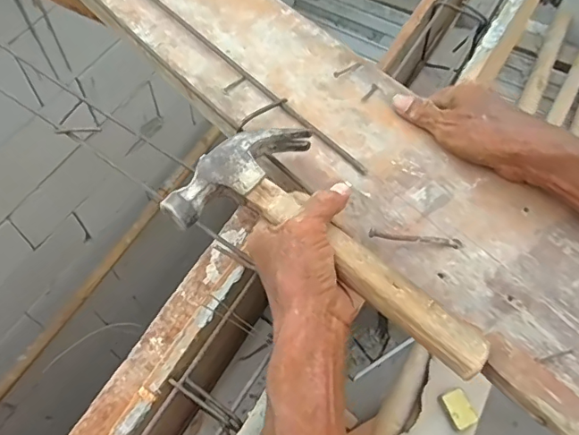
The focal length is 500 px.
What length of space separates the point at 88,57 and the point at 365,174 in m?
1.15

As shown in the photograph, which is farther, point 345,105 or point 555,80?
point 555,80

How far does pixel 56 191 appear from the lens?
5.009 feet

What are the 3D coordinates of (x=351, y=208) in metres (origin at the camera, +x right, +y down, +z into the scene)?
(0.051, -0.007, 0.417)

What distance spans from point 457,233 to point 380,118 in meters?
0.13

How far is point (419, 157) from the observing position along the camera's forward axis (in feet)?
1.48

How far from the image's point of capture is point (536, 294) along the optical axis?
38.4 centimetres

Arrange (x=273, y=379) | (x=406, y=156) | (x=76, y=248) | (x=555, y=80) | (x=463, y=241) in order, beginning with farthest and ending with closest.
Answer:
(x=555, y=80) → (x=76, y=248) → (x=406, y=156) → (x=463, y=241) → (x=273, y=379)

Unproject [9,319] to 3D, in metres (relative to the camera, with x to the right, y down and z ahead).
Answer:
(-0.934, 0.339, 1.597)

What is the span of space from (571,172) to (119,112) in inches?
58.09

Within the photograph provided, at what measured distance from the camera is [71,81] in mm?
1299

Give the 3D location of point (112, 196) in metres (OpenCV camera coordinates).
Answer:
(-0.640, -0.076, 1.751)

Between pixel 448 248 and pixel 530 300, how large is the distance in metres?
0.07

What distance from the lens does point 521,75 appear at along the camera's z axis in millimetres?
2146

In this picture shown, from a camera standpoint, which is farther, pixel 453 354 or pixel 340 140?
pixel 340 140

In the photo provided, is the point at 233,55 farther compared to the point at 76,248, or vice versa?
the point at 76,248

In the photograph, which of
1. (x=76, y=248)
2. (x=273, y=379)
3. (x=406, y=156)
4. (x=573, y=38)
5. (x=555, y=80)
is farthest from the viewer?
(x=573, y=38)

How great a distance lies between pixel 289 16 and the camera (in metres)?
0.55

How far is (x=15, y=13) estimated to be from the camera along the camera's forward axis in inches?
42.15

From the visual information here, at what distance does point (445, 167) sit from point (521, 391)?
18.8 cm

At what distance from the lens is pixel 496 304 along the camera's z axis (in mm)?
379

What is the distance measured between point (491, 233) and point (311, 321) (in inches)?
7.02

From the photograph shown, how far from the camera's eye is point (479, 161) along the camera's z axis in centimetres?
43.3
